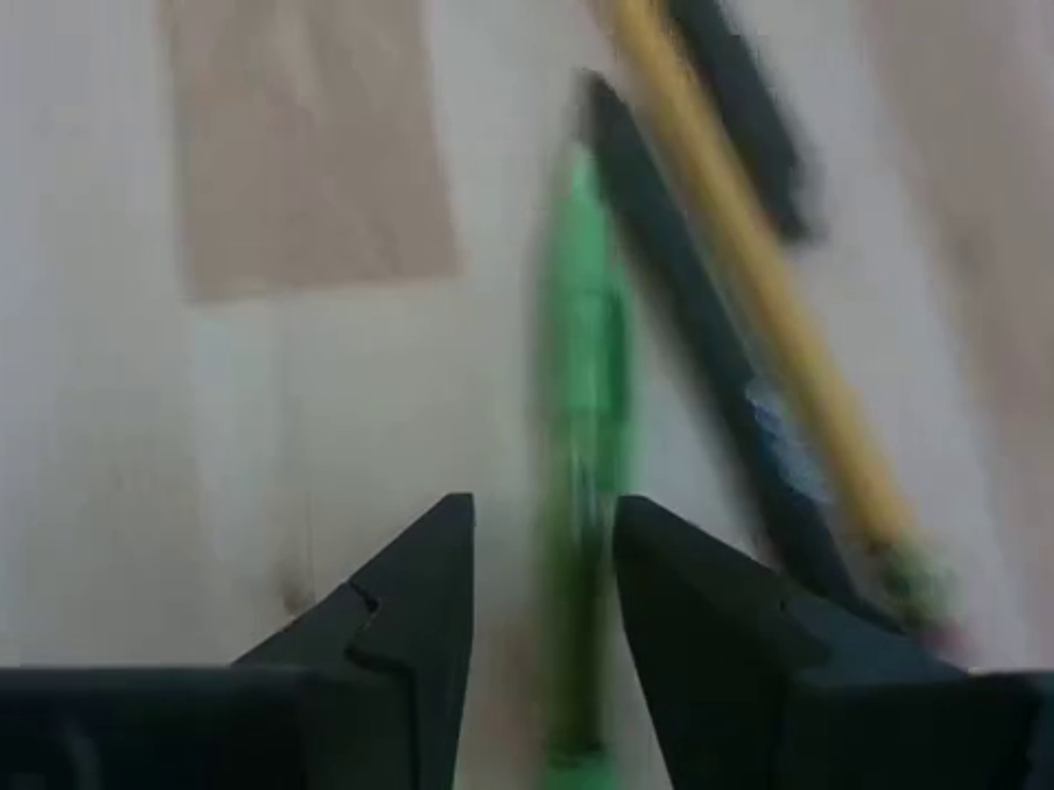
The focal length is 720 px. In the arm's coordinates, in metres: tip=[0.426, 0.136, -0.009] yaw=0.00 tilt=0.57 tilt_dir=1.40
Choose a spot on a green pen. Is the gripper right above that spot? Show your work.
Green pen: at (585, 396)
Going straight down, the gripper lands at: (546, 522)
Gap right in the picture ≈ 0.006 m
Gap up in the picture ≈ 0.020 m
Picture right, in the arm's axes = (cos(yaw), sin(yaw)) = (cos(0.00), sin(0.00)) = (1.000, 0.000)
Picture up, in the arm's axes = (-sin(yaw), cos(yaw)) = (0.000, 1.000)
Move = gap right × picture right + gap up × picture up = 0.006 × (1.000, 0.000) + 0.020 × (0.000, 1.000) = (0.006, 0.020) m
Goal = tip + move = (0.426, 0.136) + (0.006, 0.020) = (0.432, 0.156) m
Length of the move = √(0.006² + 0.020²) = 0.021 m
Lined up (within 0.02 m)? 0.021 ≥ 0.02, so no
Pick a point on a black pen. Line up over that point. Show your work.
Black pen: at (719, 385)
Going straight down, the gripper lands at: (546, 522)
Gap right in the picture ≈ 0.030 m
Gap up in the picture ≈ 0.023 m
Picture right, in the arm's axes = (cos(yaw), sin(yaw)) = (cos(0.00), sin(0.00)) = (1.000, 0.000)
Picture up, in the arm's axes = (-sin(yaw), cos(yaw)) = (0.000, 1.000)
Move = gap right × picture right + gap up × picture up = 0.030 × (1.000, 0.000) + 0.023 × (0.000, 1.000) = (0.030, 0.023) m
Goal = tip + move = (0.426, 0.136) + (0.030, 0.023) = (0.456, 0.159) m
Length of the move = √(0.030² + 0.023²) = 0.038 m
Already lined up (within 0.02 m)? 0.038 ≥ 0.02, so no
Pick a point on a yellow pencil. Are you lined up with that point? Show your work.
Yellow pencil: at (765, 286)
Going straight down, the gripper lands at: (546, 522)
Gap right in the picture ≈ 0.040 m
Gap up in the picture ≈ 0.041 m
Picture right, in the arm's axes = (cos(yaw), sin(yaw)) = (cos(0.00), sin(0.00)) = (1.000, 0.000)
Picture up, in the arm's axes = (-sin(yaw), cos(yaw)) = (0.000, 1.000)
Move = gap right × picture right + gap up × picture up = 0.040 × (1.000, 0.000) + 0.041 × (0.000, 1.000) = (0.040, 0.041) m
Goal = tip + move = (0.426, 0.136) + (0.040, 0.041) = (0.466, 0.177) m
Length of the move = √(0.040² + 0.041²) = 0.057 m
Lined up (within 0.02 m)? 0.057 ≥ 0.02, so no
